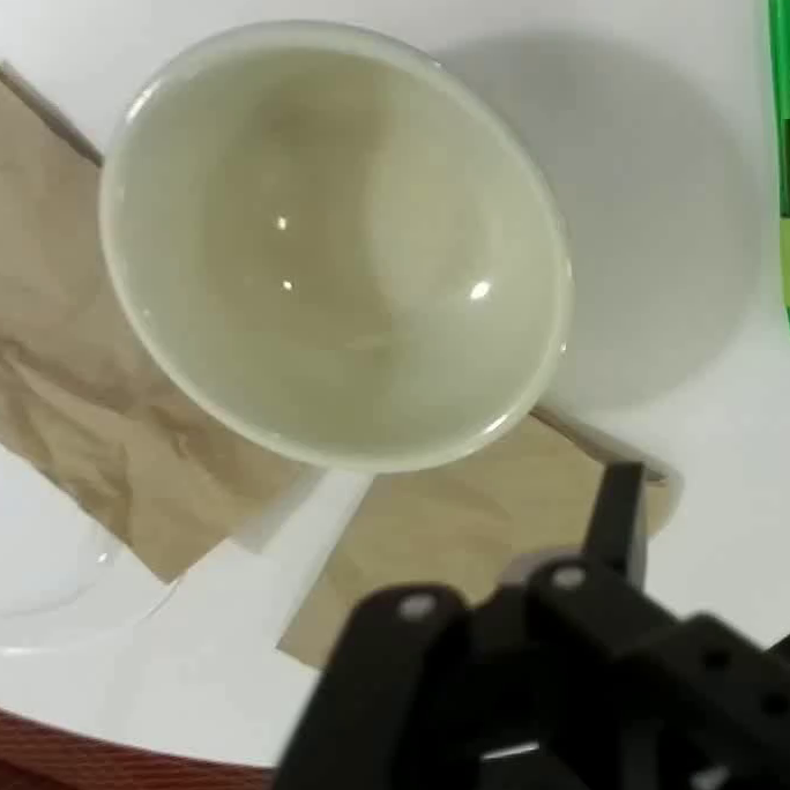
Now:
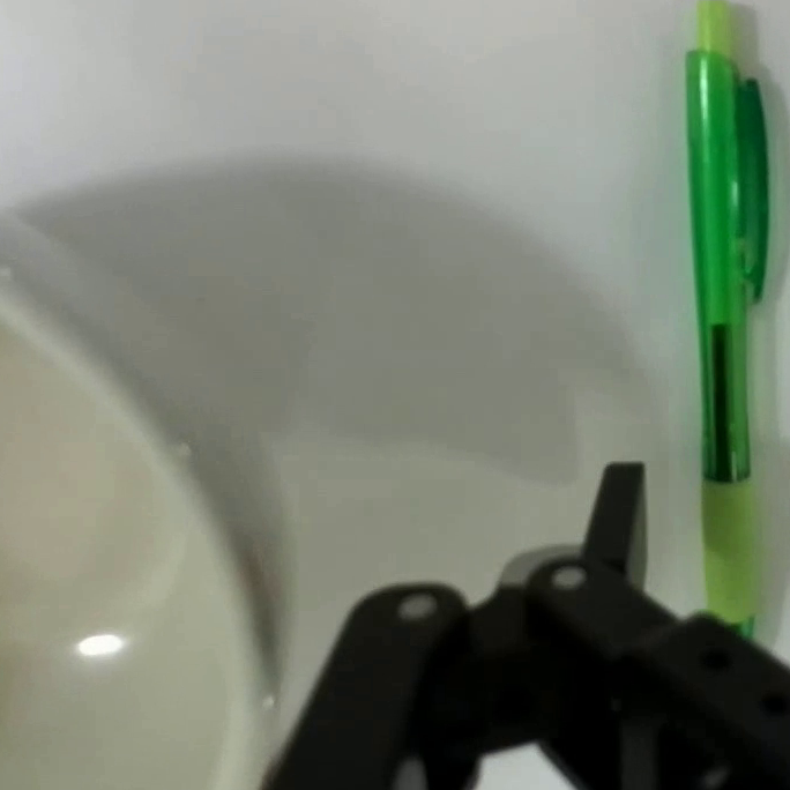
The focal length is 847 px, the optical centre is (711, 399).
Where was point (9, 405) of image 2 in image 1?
[406, 176]
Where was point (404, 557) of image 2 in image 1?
[608, 269]
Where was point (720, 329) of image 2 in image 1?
[789, 122]
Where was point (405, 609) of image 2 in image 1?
on the gripper
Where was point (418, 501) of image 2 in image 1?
[615, 235]
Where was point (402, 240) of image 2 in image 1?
[608, 75]
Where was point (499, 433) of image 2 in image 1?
[661, 192]
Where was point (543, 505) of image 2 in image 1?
[686, 236]
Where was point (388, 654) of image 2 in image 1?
on the gripper
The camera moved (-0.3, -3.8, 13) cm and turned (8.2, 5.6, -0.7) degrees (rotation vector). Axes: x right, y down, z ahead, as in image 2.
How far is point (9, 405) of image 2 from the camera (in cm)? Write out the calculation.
Match in image 1: (406, 176)
Lens distortion: small
With the camera's turn undone = (406, 176) rotated by (-8.2, -5.6, 0.7) degrees = (321, 291)
Shift in x = 321 - 9 = 312 px
Pixels from centre = 321 - 711 = -390 px
Depth = (focal length · move right - pixels from centre · move ahead) / shift = (847 · (-0.3) - (-390) · 13) / 312 = (-254.1 - (-5070)) / 312 = 4815.9 / 312 = 15.4 cm
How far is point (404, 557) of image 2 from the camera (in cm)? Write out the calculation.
Match in image 1: (608, 269)
Lens distortion: small
With the camera's turn undone = (608, 269) rotated by (-8.2, -5.6, 0.7) degrees = (525, 388)
Shift in y = 388 - 557 = -169 px
Pixels from centre = 388 - 399 = -11 px
Depth = (focal length · move down - pixels from centre · move ahead) / shift = (847 · (-3.8) - (-11) · 13) / (-169) = (-3218.6 - (-143)) / (-169) = -3075.6 / (-169) = 18.2 cm
